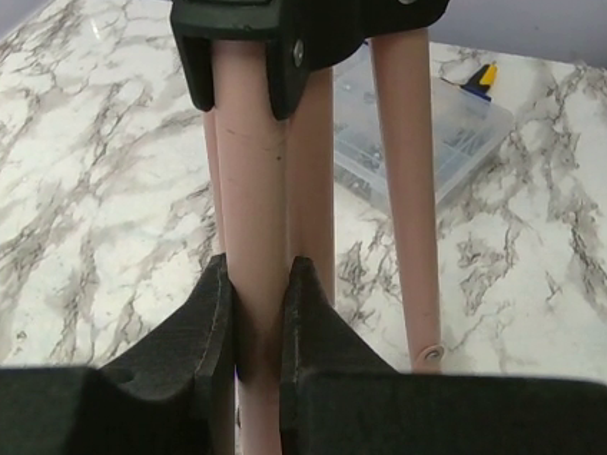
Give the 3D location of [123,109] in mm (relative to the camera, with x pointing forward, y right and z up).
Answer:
(570, -186, 122)

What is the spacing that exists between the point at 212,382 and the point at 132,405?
3.0cm

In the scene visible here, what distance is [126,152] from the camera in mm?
529

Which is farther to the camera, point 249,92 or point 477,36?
point 477,36

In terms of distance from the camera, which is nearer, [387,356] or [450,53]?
[387,356]

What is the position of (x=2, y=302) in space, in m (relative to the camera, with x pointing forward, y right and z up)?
(0.429, -0.233, -0.058)

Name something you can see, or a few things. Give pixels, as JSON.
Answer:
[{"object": "clear plastic box", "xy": [463, 139]}]

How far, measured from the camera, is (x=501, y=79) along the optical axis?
0.573m

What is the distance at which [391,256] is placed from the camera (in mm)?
441

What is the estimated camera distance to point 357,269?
1.426 feet

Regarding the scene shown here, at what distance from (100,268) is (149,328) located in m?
0.073

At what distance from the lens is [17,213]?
485 mm

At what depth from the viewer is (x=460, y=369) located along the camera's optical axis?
38.1 cm

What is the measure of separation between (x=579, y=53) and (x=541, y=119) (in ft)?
0.455

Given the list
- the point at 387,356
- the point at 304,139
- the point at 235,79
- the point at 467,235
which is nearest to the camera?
the point at 235,79

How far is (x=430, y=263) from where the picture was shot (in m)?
0.180

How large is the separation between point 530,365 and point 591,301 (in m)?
0.074

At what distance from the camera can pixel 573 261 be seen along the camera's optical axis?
43.1cm
